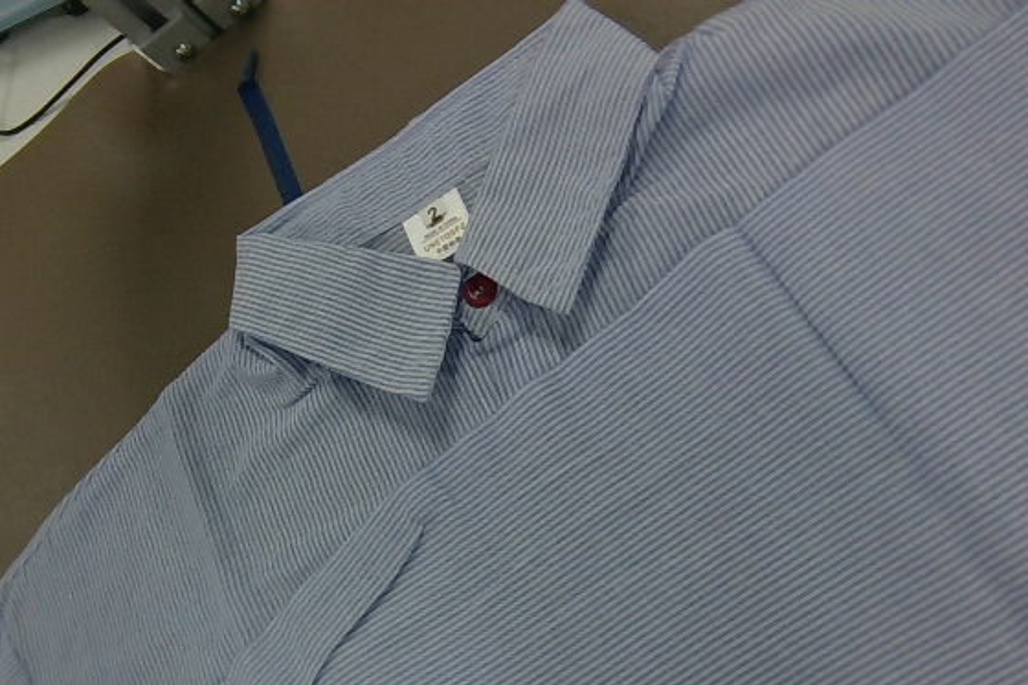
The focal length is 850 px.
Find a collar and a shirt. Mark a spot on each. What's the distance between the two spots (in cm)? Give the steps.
Collar: pixel (553, 109), depth ≈ 30.8 cm
Shirt: pixel (617, 570), depth ≈ 28.2 cm
Difference in the image plane ≈ 16.4 cm
Depth difference = 30.8 − 28.2 = 2.6 cm
Distance = √(difference in the image plane² + depth difference²) = √(16.4² + 2.6²) = 16.6 cm
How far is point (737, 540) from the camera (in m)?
0.268
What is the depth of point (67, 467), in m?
0.396
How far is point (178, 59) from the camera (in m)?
0.391
